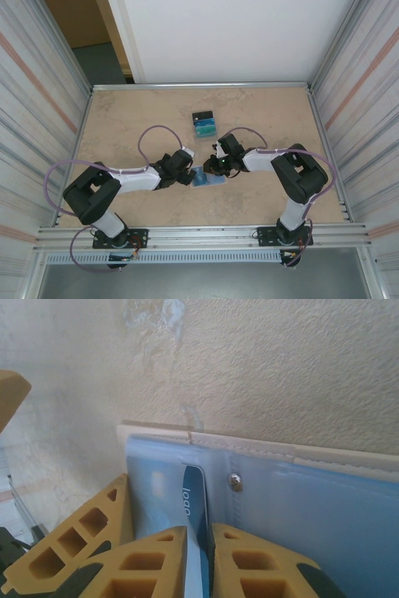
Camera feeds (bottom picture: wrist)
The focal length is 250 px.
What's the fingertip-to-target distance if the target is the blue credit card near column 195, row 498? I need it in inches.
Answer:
Approximately 0.6 inches
